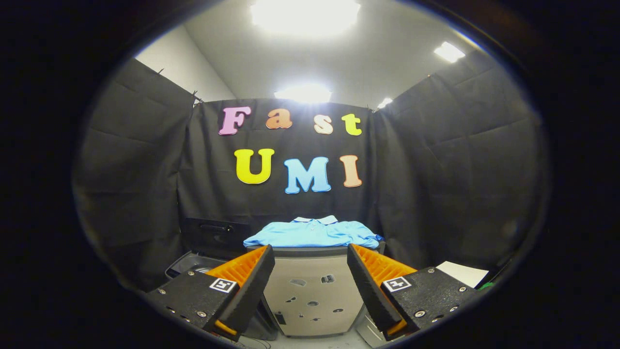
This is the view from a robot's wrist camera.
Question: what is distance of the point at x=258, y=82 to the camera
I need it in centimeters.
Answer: 222.8 cm, roughly.

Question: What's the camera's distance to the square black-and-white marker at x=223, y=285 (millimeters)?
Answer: The depth is 63 mm.

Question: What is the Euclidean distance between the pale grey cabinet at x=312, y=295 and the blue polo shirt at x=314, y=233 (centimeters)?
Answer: Somewhere around 24.9 cm.

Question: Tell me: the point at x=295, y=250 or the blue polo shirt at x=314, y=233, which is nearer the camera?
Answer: It's the point at x=295, y=250.

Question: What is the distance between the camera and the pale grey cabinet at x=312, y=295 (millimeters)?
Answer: It's about 378 mm away.

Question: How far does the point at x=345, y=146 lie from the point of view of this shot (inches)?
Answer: The point at x=345, y=146 sits about 51.2 in away.

